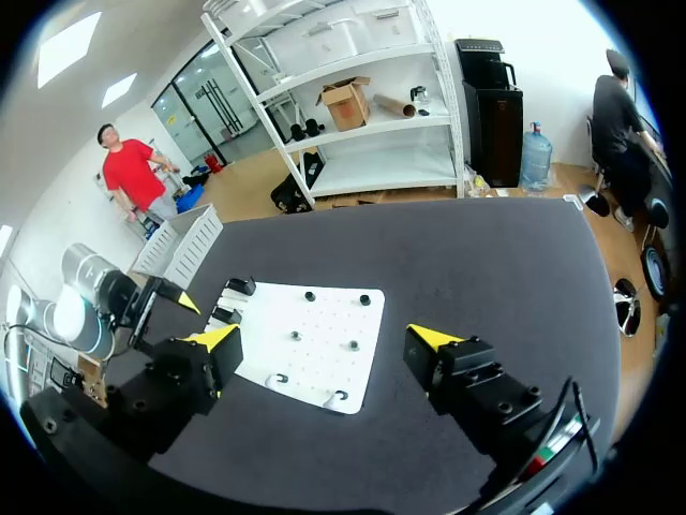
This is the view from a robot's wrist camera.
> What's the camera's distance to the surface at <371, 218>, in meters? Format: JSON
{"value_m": 0.391}
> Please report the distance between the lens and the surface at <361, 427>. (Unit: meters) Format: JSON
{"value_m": 0.187}
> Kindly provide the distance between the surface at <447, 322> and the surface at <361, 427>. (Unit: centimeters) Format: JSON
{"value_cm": 15.4}
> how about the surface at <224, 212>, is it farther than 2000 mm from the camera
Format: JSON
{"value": true}
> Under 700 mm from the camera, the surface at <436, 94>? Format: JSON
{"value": false}
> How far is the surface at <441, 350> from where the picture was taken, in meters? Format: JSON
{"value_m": 0.070}
